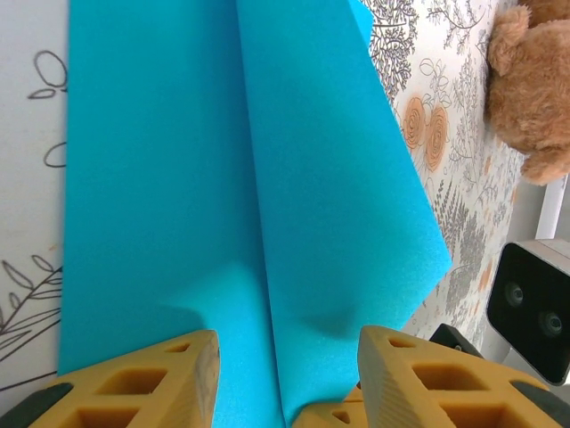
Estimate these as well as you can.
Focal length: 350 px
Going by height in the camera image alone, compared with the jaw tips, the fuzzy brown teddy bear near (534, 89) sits higher.
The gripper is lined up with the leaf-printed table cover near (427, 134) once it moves 0.08 m right and 0.03 m up.
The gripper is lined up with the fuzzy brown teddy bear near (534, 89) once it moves 0.18 m right and 0.05 m up.
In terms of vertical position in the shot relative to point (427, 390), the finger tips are further up.
